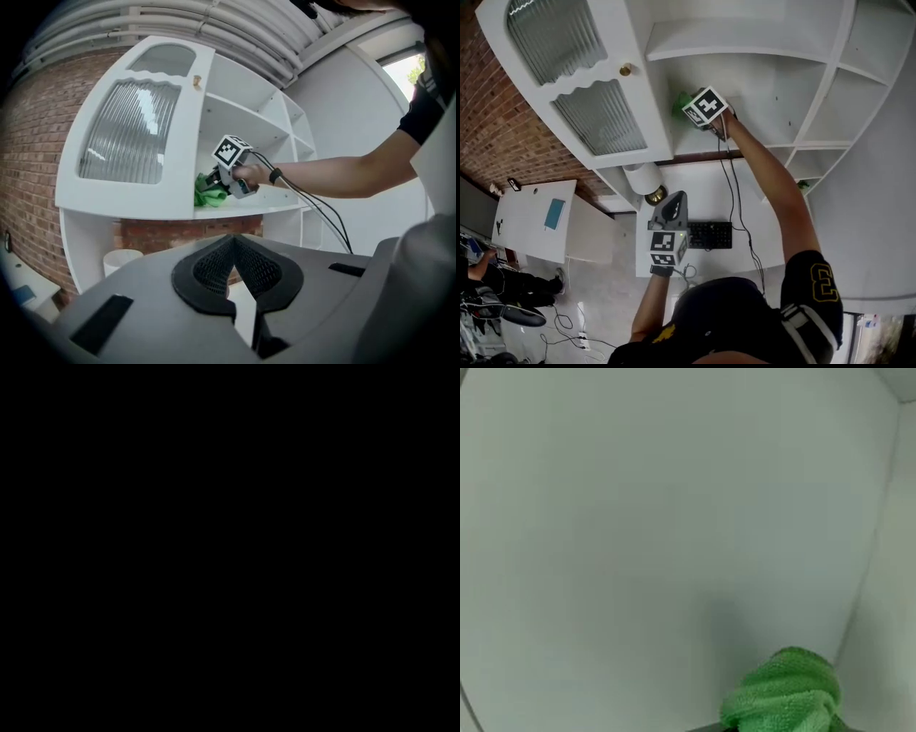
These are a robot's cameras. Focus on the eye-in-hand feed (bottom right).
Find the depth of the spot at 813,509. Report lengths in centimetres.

The spot at 813,509 sits about 13.1 cm away.

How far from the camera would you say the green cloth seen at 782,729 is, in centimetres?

It's 5.8 cm away.

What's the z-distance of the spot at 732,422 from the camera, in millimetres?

Its depth is about 111 mm.

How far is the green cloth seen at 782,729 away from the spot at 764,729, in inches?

0.3 in

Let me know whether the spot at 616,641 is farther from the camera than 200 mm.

No

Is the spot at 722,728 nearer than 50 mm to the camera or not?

No

